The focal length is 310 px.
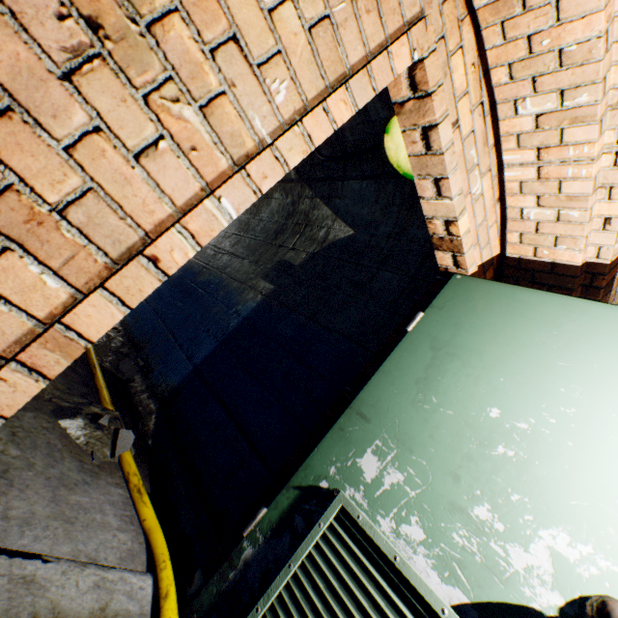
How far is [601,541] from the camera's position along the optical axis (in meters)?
0.85

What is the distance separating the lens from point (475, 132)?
142 centimetres

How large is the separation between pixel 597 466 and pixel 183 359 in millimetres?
3072

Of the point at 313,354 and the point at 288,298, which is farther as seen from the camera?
the point at 288,298

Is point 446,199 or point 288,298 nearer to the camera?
point 446,199

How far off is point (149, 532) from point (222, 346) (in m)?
1.60

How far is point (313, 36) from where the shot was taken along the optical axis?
85cm

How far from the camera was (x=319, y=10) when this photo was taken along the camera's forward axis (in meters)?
0.84

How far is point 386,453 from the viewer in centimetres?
128

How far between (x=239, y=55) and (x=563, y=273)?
6.03 feet

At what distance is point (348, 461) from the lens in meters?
1.33

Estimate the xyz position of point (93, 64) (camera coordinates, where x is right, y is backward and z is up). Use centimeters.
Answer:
(-42, -61, 48)

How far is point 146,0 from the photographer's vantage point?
63 cm

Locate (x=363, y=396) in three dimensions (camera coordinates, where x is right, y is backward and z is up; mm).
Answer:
(266, -1507, -426)

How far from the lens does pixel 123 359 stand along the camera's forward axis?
334cm

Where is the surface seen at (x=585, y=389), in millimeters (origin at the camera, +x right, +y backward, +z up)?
(983, -1098, -286)

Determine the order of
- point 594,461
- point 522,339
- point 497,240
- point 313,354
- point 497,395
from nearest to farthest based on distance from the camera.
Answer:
point 594,461
point 497,395
point 522,339
point 497,240
point 313,354

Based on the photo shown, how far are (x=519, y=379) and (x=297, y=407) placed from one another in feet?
4.28

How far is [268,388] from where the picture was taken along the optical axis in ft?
7.59

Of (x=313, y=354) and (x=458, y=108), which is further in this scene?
(x=313, y=354)

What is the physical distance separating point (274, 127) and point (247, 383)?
198cm

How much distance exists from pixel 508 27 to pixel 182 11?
1143 millimetres

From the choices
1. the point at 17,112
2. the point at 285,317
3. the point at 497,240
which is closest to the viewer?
the point at 17,112
